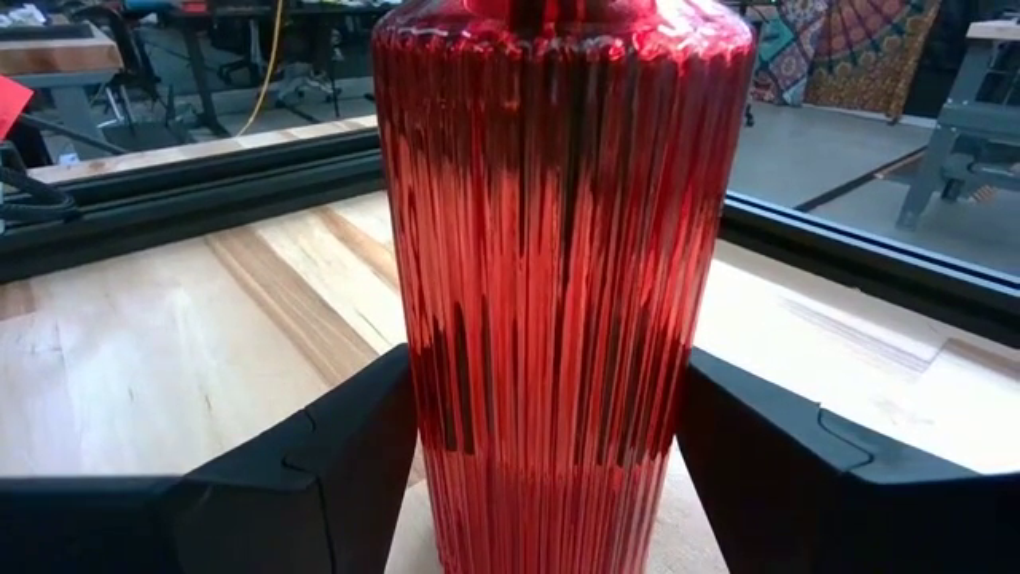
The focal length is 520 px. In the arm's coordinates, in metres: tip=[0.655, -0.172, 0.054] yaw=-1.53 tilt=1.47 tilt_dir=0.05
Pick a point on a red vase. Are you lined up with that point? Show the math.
Red vase: at (561, 104)
Spot straight below the gripper: (550, 522)
Gap right in the image ~ -0.004 m
Gap up in the image ~ -0.032 m, after correcting for the viewing angle (in raw pixels, the point is above the landing spot)
Image right, in the arm's axes = (cos(yaw), sin(yaw)) = (cos(-1.53), sin(-1.53)) = (0.041, -0.999)
Image up, in the arm's axes = (-sin(yaw), cos(yaw)) = (0.999, 0.041)
Move = gap right * image right + gap up * image up = -0.004 * (0.041, -0.999) + (-0.032) * (0.999, 0.041) = (-0.032, 0.003) m
New position = tip + move = (0.655, -0.172) + (-0.032, 0.003) = (0.623, -0.169) m
Length of the move = sqrt((-0.032)**2 + 0.003**2) = 0.032 m
Lined up (within 0.02 m)? 0.032 >= 0.02, so no
